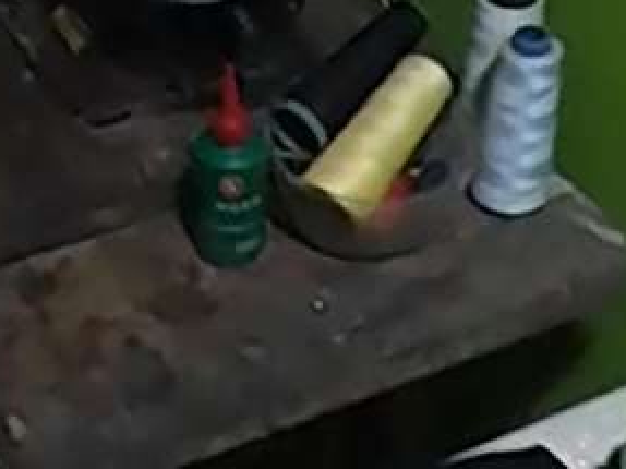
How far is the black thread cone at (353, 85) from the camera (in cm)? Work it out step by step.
Endpoints: (413, 3), (276, 155)
Actual size ≈ 11.9 cm
Apparent size = √((413 - 276)² + (155 - 3)²) = 205 px
Focal length ≈ 1410 px
Depth = focal length × actual size / apparent size = 1410 × 11.9 / 205 = 81.8 cm
